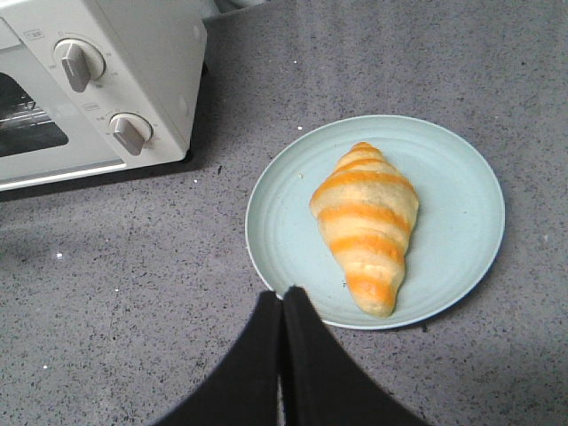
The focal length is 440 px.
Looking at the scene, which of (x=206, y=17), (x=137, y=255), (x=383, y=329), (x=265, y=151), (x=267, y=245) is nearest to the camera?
(x=383, y=329)

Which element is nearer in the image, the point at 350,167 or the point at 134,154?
the point at 350,167

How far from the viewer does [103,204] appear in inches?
18.02

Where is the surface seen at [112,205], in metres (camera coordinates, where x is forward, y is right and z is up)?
(0.454, -0.175, -0.003)

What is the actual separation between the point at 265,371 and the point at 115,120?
1.151 feet

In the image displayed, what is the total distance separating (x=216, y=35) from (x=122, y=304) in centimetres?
38.6

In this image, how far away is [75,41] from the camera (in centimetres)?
32.2

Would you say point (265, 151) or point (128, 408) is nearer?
point (128, 408)

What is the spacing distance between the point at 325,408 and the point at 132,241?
38.5cm

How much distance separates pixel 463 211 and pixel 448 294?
75 millimetres

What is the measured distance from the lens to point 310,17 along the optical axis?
1.849ft

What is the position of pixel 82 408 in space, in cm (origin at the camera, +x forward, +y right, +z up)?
(33.4, -15.1, -15.6)

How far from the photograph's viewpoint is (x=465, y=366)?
0.29m

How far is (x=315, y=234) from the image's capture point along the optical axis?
0.37 meters

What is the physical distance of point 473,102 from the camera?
1.355ft

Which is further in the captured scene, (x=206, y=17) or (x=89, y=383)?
(x=206, y=17)

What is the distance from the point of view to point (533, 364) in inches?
10.89

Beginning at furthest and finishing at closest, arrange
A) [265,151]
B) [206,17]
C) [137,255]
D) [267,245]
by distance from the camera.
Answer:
1. [206,17]
2. [265,151]
3. [137,255]
4. [267,245]

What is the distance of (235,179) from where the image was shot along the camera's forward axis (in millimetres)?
433

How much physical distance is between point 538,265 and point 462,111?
0.16m

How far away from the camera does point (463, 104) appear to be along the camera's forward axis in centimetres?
41.4

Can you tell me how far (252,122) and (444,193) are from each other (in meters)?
0.22

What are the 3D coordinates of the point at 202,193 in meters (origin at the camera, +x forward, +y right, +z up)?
(0.433, -0.078, 0.009)
